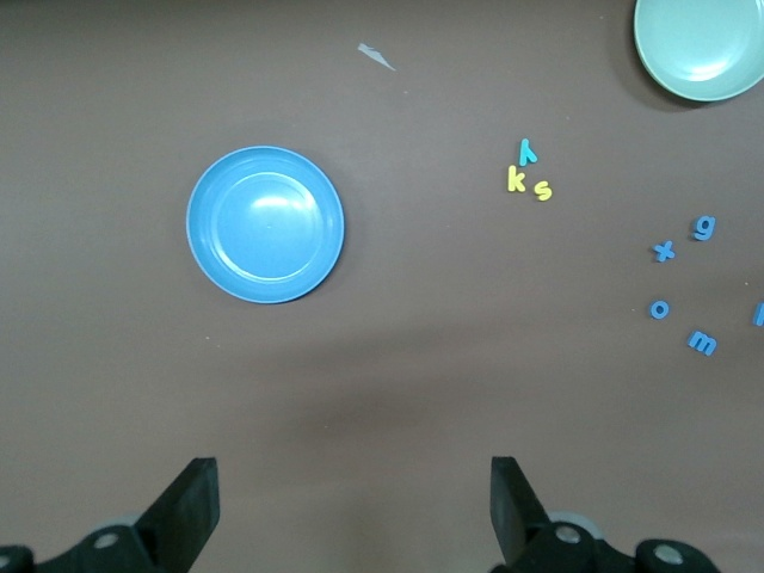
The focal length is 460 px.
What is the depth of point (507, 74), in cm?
59.2
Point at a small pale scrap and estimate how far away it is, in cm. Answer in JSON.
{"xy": [364, 48], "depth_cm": 58.3}
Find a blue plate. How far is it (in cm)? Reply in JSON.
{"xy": [264, 217], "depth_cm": 59.9}
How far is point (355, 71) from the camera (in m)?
0.59
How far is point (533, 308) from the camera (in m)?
0.63
